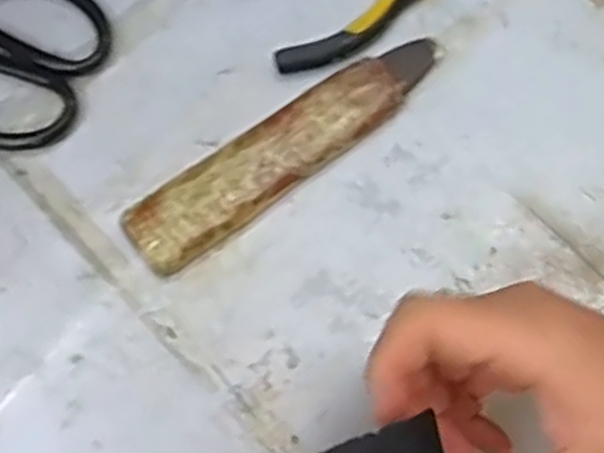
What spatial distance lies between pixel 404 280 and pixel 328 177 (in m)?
0.069

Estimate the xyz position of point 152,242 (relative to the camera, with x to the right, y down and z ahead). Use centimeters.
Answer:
(-7.5, 0.8, 42.7)

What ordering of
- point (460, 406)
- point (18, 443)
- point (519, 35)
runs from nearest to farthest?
point (460, 406), point (18, 443), point (519, 35)

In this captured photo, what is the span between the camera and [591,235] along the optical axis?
0.431m

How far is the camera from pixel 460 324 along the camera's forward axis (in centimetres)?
28.6

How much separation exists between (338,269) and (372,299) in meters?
0.023

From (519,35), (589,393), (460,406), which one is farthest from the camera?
(519,35)

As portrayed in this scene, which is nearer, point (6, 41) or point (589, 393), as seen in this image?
point (589, 393)

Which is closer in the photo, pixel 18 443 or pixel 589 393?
pixel 589 393

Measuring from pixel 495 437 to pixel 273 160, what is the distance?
0.178 m

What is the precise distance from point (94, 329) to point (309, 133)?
0.488 ft

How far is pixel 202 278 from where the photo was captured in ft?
1.431

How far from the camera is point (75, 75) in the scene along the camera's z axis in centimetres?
46.7

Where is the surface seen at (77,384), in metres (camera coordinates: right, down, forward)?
(-0.112, 0.079, 0.426)

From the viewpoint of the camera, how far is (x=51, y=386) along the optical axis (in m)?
0.427

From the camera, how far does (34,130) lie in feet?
1.507

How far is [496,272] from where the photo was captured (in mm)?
427

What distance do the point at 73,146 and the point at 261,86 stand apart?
0.106 m

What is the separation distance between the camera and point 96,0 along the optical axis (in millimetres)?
479

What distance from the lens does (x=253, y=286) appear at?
43.4 centimetres

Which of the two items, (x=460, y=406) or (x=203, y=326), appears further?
(x=203, y=326)

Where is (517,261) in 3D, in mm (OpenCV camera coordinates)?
(112, 18, 429)

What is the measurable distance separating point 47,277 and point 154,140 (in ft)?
0.299
